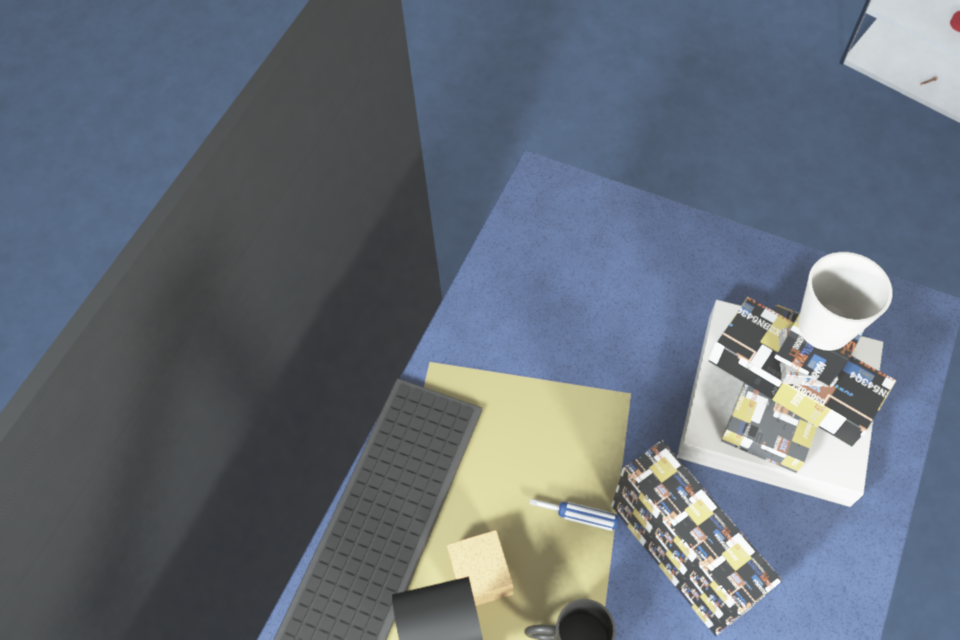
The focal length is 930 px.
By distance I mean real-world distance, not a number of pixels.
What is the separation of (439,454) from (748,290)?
52.2 cm

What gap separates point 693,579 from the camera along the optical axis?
1.097 m

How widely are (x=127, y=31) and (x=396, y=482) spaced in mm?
2129

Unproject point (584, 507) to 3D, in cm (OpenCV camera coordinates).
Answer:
(13.7, 24.5, 121.2)

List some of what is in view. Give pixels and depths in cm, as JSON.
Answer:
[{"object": "keyboard", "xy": [382, 518], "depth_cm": 121.8}, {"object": "screwdriver", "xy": [582, 514], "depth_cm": 120.5}]

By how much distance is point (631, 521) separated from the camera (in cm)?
118.7

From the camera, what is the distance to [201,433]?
1274 mm

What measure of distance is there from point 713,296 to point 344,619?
0.693m

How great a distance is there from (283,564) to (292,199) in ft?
2.713

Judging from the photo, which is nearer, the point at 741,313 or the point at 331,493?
the point at 741,313

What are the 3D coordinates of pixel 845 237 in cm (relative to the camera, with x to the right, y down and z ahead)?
(93.4, -21.1, 237.2)

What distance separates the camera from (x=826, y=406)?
1132mm

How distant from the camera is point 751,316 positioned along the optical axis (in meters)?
1.194

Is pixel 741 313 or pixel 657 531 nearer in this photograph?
pixel 657 531

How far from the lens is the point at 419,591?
79.4cm

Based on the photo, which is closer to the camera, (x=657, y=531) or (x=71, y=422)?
(x=71, y=422)

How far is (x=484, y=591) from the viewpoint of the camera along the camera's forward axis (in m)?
1.130

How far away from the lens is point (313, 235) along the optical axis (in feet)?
4.519
